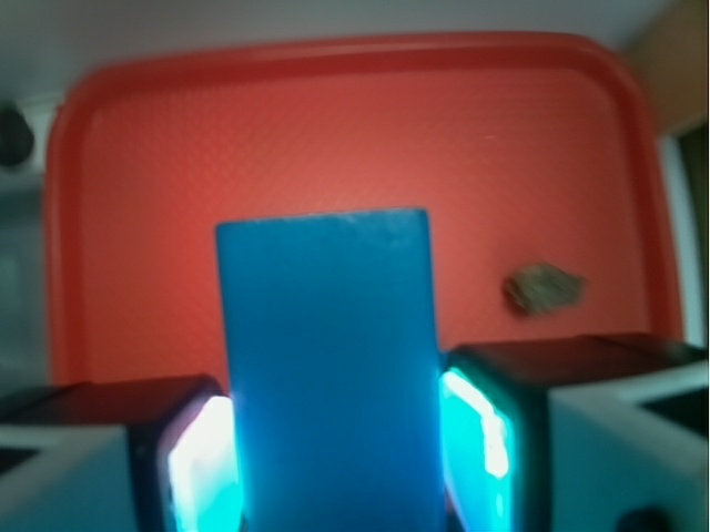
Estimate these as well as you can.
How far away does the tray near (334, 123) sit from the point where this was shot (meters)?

Somewhere near 0.240 meters.

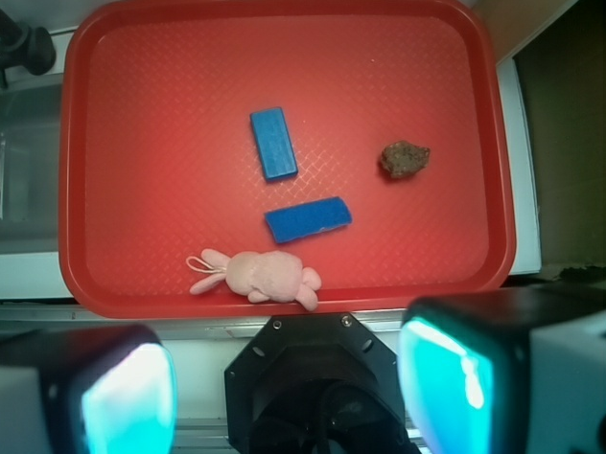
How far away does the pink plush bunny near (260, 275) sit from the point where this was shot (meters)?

Somewhere near 0.248 meters.

